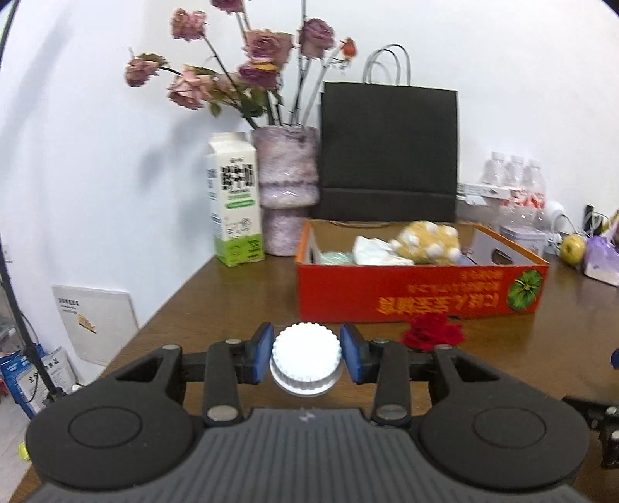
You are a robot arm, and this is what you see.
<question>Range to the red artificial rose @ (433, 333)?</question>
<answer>9.4 in</answer>
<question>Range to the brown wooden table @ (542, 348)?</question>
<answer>9.0 in</answer>
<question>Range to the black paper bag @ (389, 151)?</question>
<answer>18.6 in</answer>
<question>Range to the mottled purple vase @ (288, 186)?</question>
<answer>19.2 in</answer>
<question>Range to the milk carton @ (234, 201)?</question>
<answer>18.4 in</answer>
